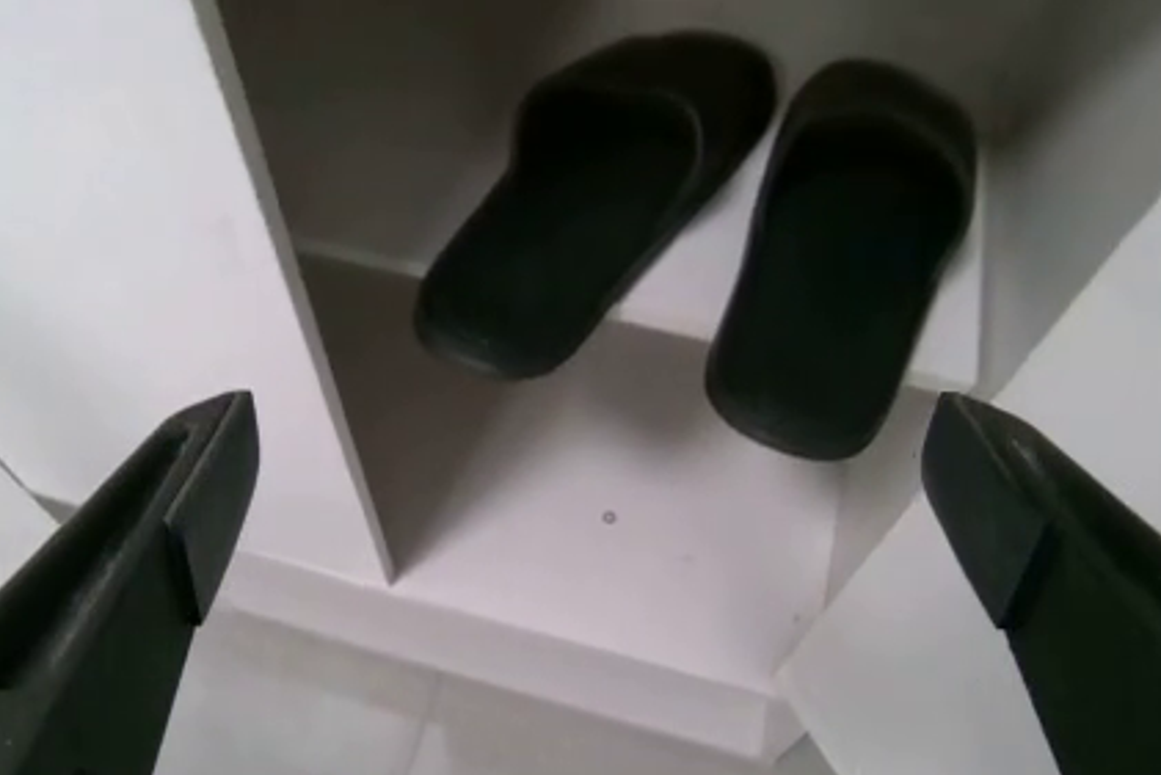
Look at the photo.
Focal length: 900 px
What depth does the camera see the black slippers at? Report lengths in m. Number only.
0.383
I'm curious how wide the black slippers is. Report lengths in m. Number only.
0.084
